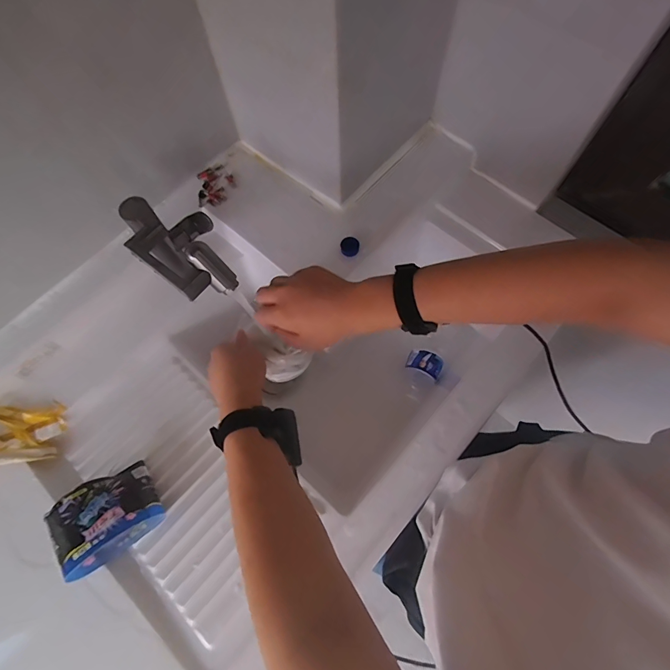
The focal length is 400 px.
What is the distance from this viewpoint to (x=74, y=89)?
0.544 m

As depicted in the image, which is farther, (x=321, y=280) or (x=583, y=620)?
(x=321, y=280)

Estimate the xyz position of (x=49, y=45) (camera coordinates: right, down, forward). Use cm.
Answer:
(-35.8, -36.3, 50.6)

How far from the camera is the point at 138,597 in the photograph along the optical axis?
523 millimetres

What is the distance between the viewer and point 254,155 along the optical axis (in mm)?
712

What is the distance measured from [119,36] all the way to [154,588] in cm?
73.1

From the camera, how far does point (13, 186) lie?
21.32 inches

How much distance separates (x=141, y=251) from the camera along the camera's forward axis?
50.4 centimetres

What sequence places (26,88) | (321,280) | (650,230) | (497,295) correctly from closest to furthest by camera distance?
(497,295), (321,280), (26,88), (650,230)

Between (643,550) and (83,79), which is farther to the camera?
(83,79)

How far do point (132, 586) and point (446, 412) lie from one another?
48.2 cm

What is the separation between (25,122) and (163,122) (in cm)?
17.6

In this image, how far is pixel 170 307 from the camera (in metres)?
0.671

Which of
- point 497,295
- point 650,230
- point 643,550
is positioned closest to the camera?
point 643,550

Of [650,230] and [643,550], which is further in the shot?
[650,230]

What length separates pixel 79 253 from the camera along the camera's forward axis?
621mm

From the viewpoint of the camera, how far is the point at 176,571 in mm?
539

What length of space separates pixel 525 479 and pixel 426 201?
48.9 cm

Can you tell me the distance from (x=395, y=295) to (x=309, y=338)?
0.110 m

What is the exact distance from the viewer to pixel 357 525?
54.7 centimetres

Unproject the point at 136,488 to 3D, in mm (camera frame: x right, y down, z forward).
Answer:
(-269, 209, 549)

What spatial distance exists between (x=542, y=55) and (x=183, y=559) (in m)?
0.826

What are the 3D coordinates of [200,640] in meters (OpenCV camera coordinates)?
(-0.170, 0.387, 0.511)
